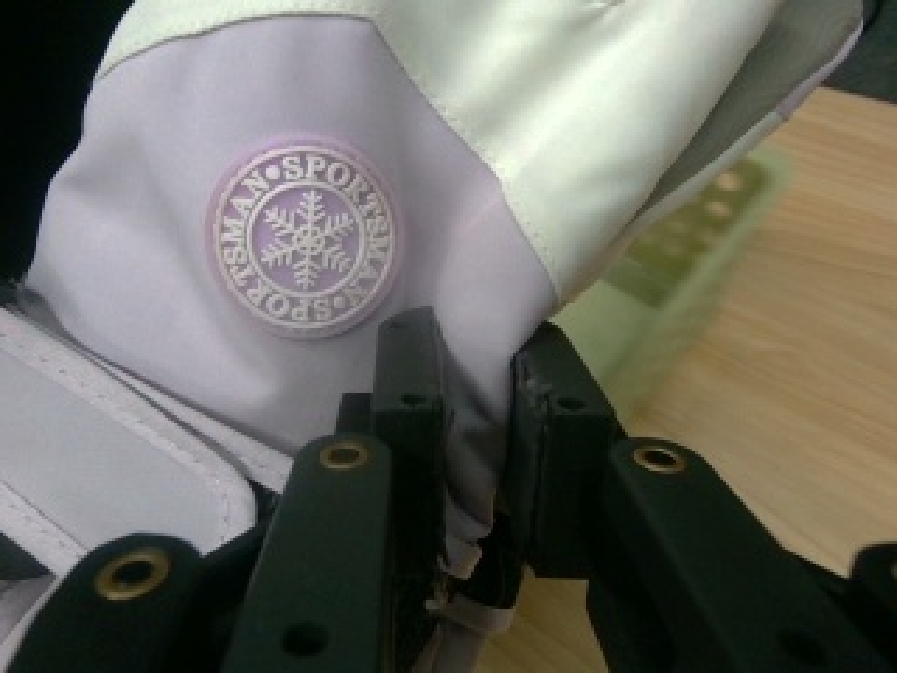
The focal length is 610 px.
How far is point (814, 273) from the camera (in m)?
0.29
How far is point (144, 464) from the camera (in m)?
0.10
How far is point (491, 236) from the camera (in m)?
0.10
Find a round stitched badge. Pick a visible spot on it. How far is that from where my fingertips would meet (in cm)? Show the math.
Where the fingertips would meet: pixel (453, 371), depth ≈ 11.2 cm
Round stitched badge: pixel (301, 217), depth ≈ 9.7 cm
Ahead = object depth - fingertip depth = 9.7 - 11.2 = -1.5 cm
Right of the fingertips ≈ -2.5 cm
Down from the fingertips ≈ -2.5 cm
Straight-line distance = √(ahead² + right² + down²) = √((-1.5)² + (-2.5)² + (-2.5)²) = 3.8 cm
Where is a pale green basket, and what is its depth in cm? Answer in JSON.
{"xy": [634, 321], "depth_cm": 29.5}
